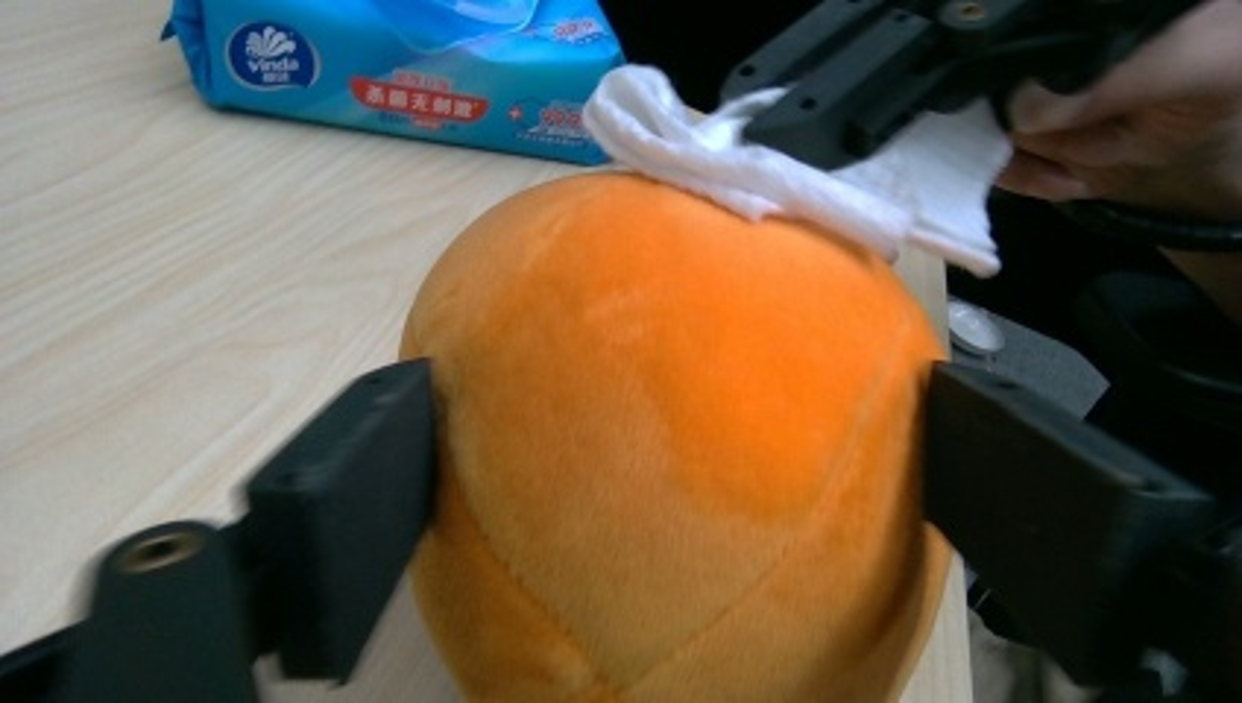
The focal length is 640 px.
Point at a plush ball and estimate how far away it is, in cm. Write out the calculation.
Position in the image: (683, 549)
Edges: (440, 437), (918, 437)
Size in pixels = 918 - 440 = 478 px
Real size ≈ 6.8 cm
Depth = focal length × real size / size in pixels = 640 × 6.8 / 478 = 9.1 cm
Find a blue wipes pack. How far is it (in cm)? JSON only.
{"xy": [455, 71], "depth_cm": 28.4}
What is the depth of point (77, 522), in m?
0.151
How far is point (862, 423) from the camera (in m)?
0.086
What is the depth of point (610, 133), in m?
0.115
